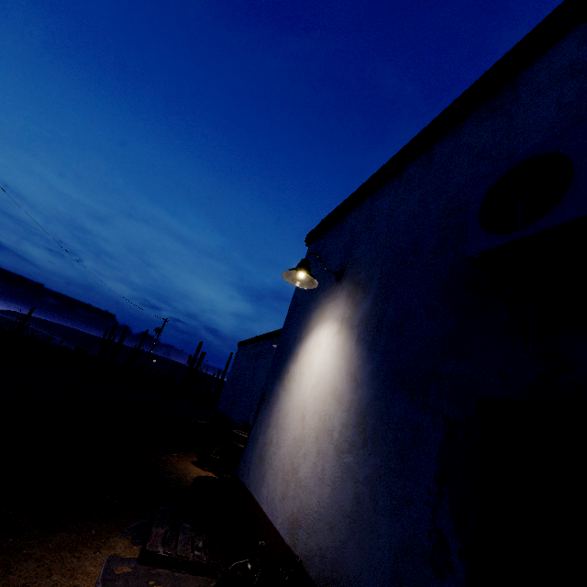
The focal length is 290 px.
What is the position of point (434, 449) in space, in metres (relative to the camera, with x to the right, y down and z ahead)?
(0.82, 0.91, 1.71)

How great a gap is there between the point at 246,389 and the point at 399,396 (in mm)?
9943

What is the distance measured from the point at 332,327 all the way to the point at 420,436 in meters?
1.74

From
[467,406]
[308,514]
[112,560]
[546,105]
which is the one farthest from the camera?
[112,560]

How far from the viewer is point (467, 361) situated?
1752mm

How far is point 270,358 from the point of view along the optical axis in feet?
33.6

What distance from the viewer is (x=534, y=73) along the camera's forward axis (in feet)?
7.29

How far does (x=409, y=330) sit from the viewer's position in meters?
2.29

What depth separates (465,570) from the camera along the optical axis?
1341mm

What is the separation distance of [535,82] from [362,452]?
3048 millimetres

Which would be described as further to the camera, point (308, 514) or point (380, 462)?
point (308, 514)

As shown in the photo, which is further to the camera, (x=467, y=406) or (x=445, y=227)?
(x=445, y=227)

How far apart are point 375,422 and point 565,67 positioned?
2.80 meters

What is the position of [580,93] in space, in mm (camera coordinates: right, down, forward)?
(1767, -1236, 1810)

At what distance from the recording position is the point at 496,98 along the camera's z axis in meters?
2.50

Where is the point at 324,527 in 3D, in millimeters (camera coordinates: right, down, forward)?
(236, 1796, 2250)

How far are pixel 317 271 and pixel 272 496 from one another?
302cm

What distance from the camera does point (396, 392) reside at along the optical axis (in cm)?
215

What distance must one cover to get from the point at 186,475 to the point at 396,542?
5.63m

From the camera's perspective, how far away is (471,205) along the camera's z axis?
1643mm

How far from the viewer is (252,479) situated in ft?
12.2

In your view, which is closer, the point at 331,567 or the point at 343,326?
the point at 331,567

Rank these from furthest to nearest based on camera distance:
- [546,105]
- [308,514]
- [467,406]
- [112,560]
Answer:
[112,560] > [308,514] > [546,105] > [467,406]
